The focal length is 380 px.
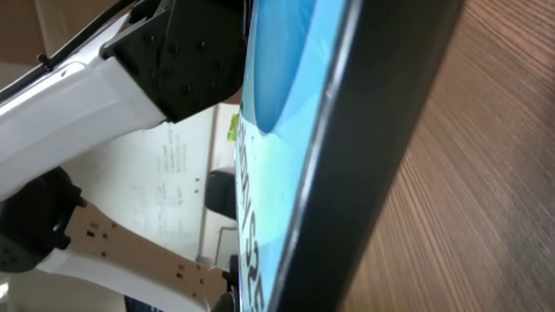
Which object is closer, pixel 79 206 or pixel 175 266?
pixel 79 206

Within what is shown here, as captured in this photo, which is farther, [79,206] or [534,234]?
[79,206]

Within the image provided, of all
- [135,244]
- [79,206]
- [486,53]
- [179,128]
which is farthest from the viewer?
[179,128]

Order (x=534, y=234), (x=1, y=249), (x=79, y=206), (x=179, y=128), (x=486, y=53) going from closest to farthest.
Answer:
(x=534, y=234) → (x=486, y=53) → (x=1, y=249) → (x=79, y=206) → (x=179, y=128)

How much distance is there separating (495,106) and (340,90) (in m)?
0.249

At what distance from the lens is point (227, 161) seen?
265.9 cm

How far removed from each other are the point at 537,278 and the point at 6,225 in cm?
38.5

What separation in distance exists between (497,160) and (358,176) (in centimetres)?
23.5

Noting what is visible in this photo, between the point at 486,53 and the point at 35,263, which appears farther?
the point at 35,263

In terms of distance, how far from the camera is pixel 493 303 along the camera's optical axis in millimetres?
230

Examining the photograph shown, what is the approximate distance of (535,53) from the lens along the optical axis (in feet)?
0.743

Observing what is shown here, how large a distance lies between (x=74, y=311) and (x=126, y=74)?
3525 millimetres

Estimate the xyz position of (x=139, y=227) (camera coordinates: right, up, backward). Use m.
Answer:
(-1.087, -0.563, -2.909)

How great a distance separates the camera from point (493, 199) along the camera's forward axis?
0.242 metres

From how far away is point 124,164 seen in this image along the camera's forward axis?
8.526 ft

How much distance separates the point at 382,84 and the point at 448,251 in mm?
272

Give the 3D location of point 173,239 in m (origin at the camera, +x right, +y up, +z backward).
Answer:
(-0.839, -0.671, -2.996)

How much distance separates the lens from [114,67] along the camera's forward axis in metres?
0.254

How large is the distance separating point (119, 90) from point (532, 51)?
0.260m

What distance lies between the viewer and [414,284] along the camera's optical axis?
1.027ft

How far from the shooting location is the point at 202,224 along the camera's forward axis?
293.1 cm

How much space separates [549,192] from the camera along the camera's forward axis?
20.4cm

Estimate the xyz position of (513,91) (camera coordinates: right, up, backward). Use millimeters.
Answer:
(141, 39, -239)
